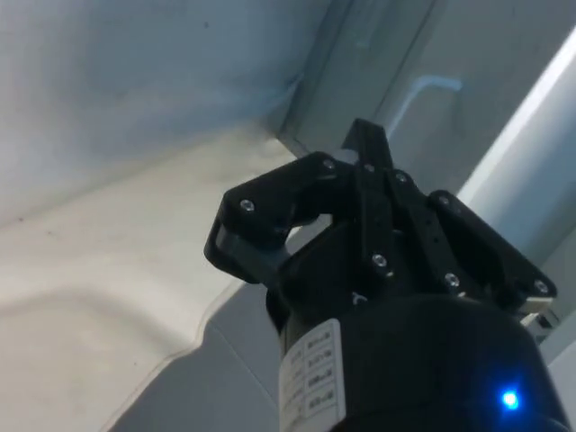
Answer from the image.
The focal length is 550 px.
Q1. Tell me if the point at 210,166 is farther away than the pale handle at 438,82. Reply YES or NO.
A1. YES

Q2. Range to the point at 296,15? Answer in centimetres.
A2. 49.2 cm

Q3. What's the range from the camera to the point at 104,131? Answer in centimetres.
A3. 43.9 cm

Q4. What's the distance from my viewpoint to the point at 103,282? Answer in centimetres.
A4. 57.1 cm

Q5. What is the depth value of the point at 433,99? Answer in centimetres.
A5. 45.9 cm

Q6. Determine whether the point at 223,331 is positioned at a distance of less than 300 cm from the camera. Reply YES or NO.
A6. YES

